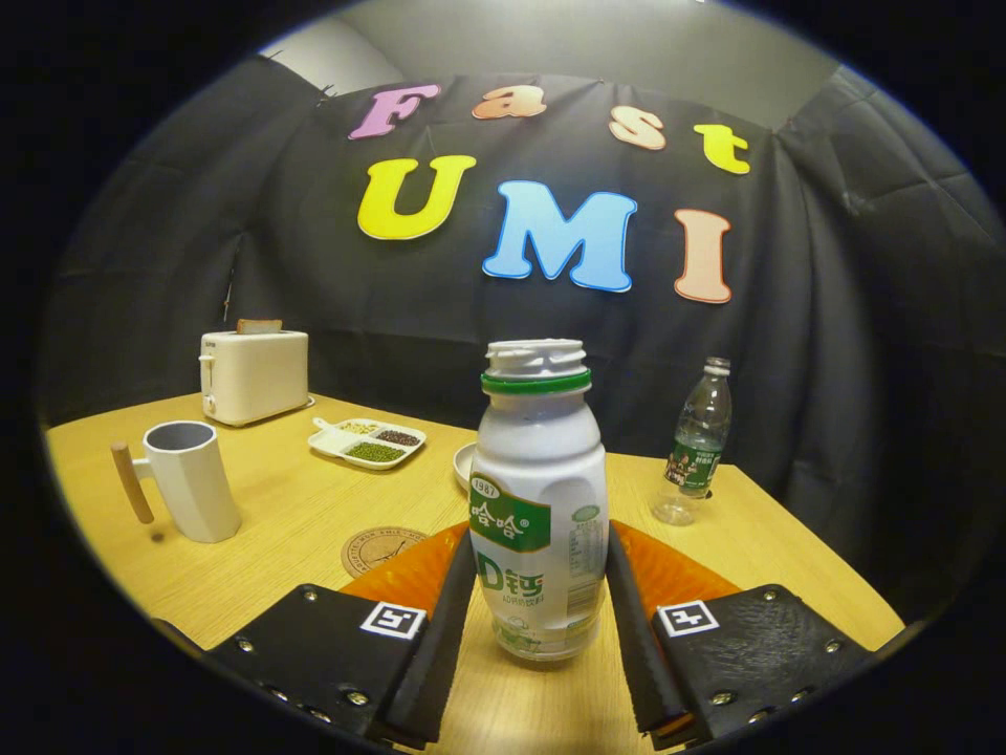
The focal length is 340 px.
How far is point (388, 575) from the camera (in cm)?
9.0
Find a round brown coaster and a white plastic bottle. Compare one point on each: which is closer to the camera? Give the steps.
Round brown coaster: at (380, 541), depth ≈ 26.4 cm
White plastic bottle: at (539, 468), depth ≈ 10.0 cm
Depths: 10.0 < 26.4
Closer: white plastic bottle
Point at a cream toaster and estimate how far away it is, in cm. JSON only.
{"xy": [255, 363], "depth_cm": 49.2}
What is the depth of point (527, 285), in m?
0.803
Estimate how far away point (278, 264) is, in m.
0.846
